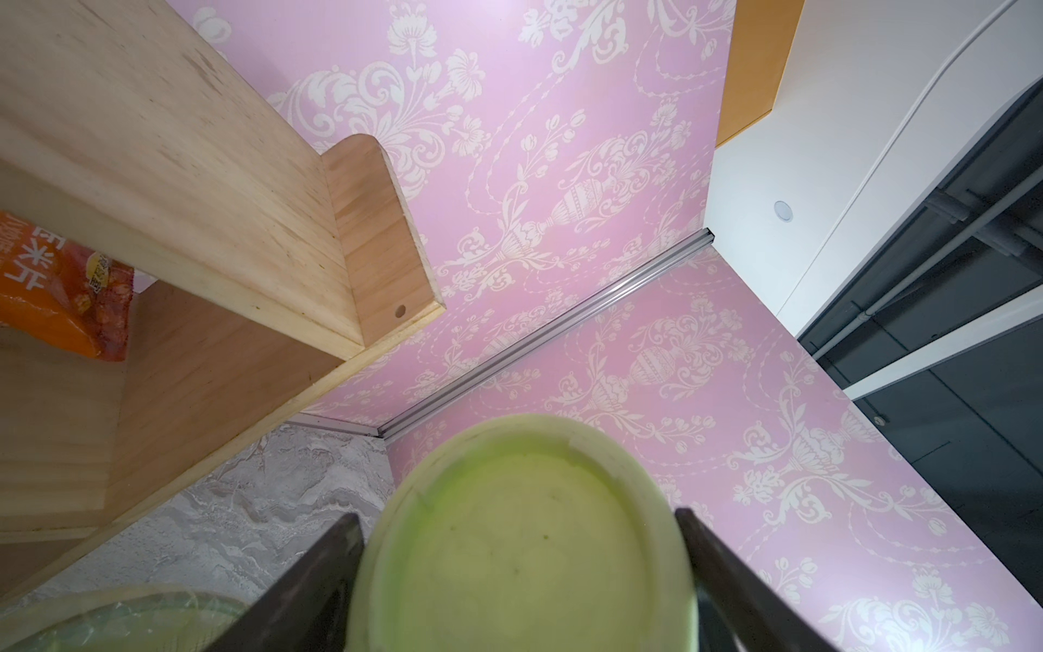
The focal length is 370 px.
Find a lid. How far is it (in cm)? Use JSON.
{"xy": [527, 546], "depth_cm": 9.2}
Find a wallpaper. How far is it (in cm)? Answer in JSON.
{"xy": [686, 372], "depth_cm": 81.2}
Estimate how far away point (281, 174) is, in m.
0.238
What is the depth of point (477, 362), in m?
0.932
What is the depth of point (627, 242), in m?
0.800
